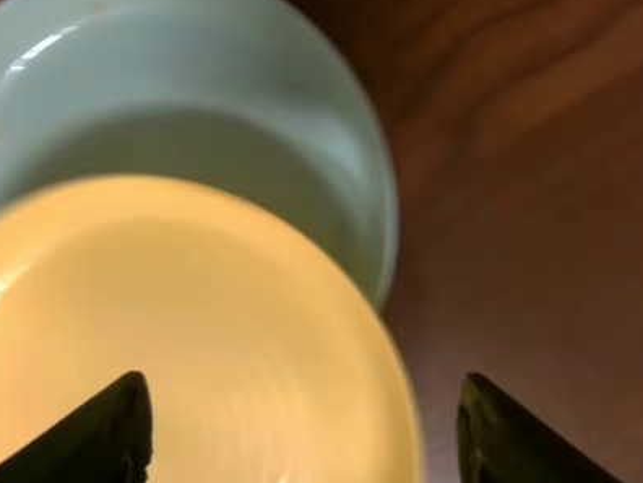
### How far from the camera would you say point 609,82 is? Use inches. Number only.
7.8

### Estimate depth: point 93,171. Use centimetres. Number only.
21.3

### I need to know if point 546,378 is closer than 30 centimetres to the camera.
yep

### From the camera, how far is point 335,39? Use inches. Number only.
8.1

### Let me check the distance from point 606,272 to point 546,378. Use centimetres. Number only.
4.6

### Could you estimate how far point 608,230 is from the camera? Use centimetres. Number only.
20.2

